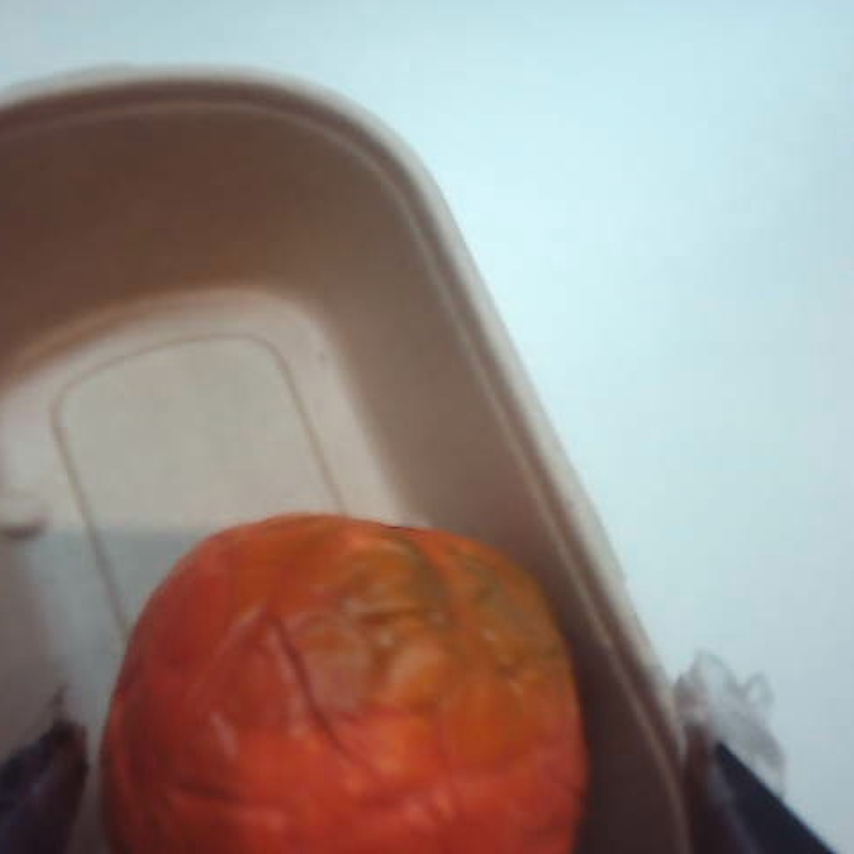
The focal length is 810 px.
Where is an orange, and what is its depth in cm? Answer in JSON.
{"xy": [344, 685], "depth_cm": 9.5}
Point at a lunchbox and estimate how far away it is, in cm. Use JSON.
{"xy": [527, 445], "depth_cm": 14.4}
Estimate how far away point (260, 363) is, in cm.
18.5
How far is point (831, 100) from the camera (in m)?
0.261
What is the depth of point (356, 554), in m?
0.107
